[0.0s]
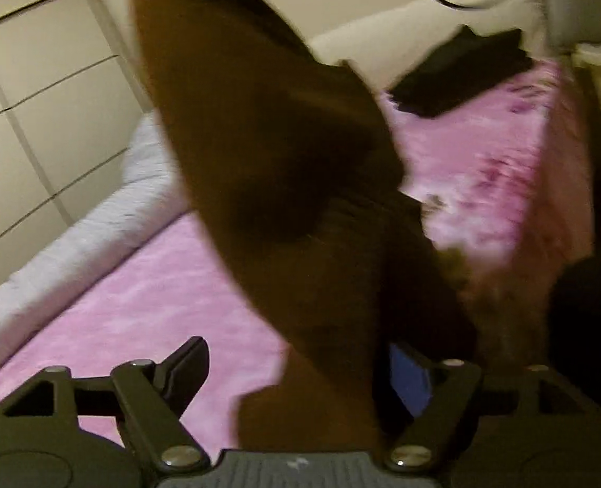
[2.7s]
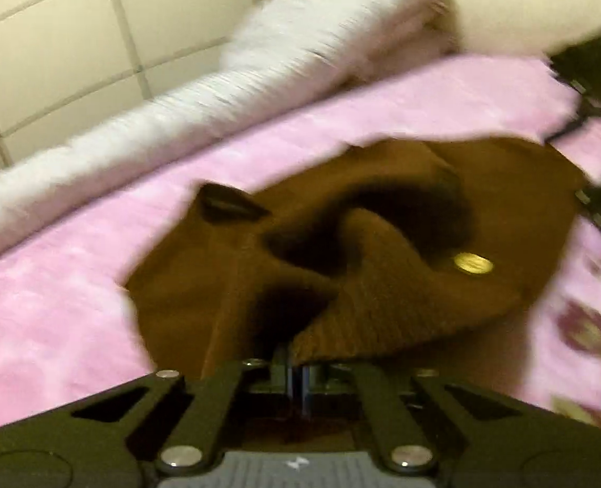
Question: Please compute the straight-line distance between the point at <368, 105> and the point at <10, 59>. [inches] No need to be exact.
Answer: around 62 inches

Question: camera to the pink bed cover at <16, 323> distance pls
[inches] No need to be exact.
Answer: around 14 inches

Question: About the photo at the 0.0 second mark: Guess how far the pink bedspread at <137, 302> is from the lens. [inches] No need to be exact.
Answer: around 23 inches

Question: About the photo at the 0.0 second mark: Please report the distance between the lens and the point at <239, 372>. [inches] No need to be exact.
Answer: around 14 inches

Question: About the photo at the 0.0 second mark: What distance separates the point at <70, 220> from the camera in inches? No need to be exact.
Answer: around 67 inches

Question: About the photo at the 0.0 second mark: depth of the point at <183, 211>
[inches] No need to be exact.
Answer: around 37 inches

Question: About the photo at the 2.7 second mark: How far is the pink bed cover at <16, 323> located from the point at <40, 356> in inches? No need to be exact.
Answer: around 4 inches

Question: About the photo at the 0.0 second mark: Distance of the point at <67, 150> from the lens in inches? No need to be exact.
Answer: around 67 inches

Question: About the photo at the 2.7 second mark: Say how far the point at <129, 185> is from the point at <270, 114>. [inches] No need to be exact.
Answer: around 12 inches

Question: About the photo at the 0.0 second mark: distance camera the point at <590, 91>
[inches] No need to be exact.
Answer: around 27 inches

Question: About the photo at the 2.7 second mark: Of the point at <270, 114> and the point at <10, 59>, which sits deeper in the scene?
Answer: the point at <10, 59>

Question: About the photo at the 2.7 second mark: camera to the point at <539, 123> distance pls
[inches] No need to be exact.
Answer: around 18 inches

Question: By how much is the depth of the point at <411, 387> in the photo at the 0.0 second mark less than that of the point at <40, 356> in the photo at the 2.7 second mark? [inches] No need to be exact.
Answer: 7 inches

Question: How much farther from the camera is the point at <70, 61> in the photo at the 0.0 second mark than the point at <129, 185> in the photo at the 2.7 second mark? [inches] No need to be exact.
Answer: 40 inches

